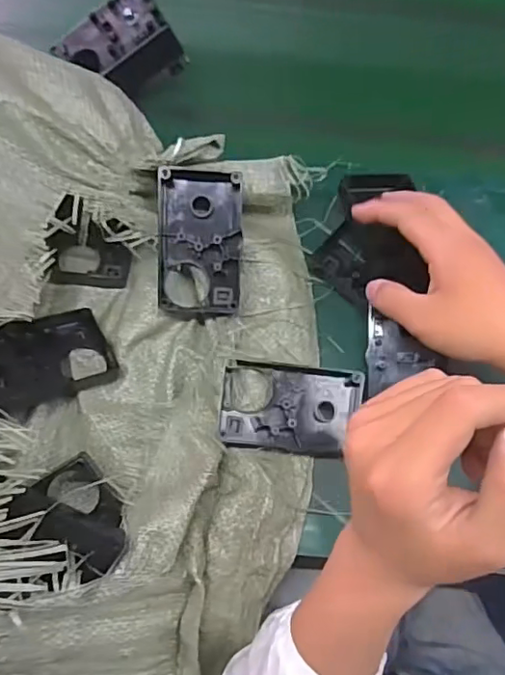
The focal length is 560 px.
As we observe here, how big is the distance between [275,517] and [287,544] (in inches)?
0.91

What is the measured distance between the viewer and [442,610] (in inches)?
18.78

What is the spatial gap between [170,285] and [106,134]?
0.116m

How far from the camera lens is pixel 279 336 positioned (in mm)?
436

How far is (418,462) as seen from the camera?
0.214 m

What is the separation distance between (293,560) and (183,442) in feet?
0.380

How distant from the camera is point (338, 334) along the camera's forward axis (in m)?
0.451

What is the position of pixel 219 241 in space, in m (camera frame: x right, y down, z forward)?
(-0.023, -0.070, 0.436)

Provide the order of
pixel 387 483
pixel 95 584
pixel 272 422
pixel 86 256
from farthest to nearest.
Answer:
pixel 86 256 → pixel 272 422 → pixel 95 584 → pixel 387 483

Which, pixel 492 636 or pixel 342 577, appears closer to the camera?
pixel 342 577

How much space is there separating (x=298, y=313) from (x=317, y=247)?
0.221 feet

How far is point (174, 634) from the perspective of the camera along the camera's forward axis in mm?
373

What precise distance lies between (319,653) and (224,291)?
26.8 centimetres

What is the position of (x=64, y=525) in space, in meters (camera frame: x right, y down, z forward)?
(-0.123, 0.123, 0.364)

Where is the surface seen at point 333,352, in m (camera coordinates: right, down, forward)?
(0.065, 0.013, 0.443)

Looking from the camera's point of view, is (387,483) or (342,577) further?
(342,577)

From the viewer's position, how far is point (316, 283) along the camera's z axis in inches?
18.43

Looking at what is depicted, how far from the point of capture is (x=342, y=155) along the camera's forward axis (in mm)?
550

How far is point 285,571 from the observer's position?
38.2cm

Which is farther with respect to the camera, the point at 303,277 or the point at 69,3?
the point at 69,3

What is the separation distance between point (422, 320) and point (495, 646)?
332 millimetres

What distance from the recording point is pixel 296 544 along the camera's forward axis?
38.5 cm

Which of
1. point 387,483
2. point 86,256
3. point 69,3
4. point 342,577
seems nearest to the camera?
point 387,483
